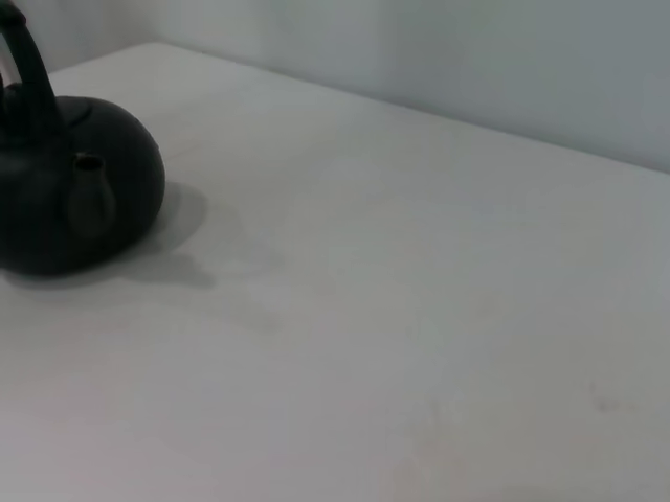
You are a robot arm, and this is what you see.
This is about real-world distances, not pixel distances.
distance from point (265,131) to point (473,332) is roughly 30.4 cm
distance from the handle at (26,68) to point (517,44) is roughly 30.6 cm
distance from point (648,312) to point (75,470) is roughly 26.7 cm
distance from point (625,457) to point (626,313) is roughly 8.4 cm
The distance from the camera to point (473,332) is 30.6 cm.
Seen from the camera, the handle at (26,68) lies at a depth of 33.8 cm.
